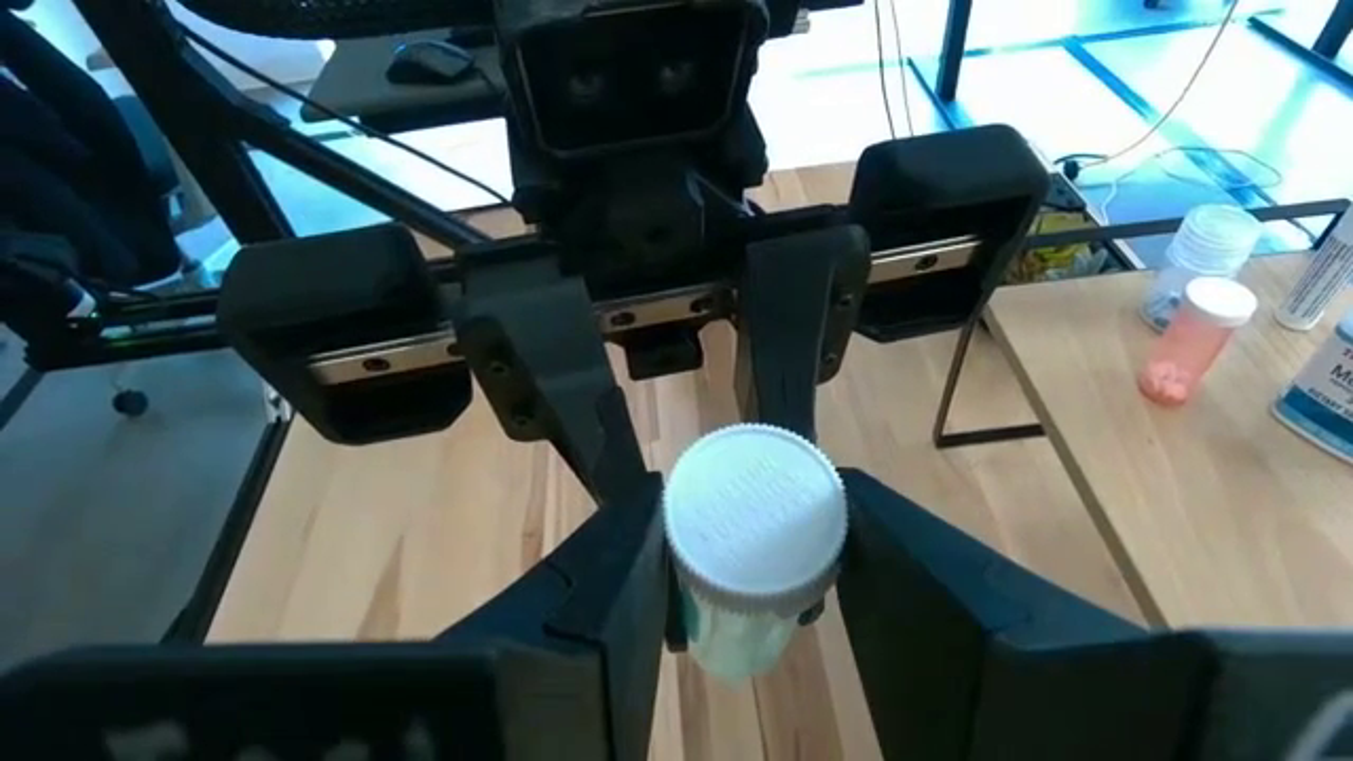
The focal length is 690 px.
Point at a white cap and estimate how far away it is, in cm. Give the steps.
Pixel: (753, 495)
Edge pixels: (662, 506), (845, 529)
Apparent size = sqrt((845 - 662)^2 + (529 - 506)^2) = 184 px
Actual size: about 2.5 cm
Depth = focal length * actual size / apparent size = 690 * 2.5 / 184 = 9.4 cm
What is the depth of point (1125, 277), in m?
0.396
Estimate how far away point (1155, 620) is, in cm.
26.8
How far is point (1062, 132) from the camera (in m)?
2.324
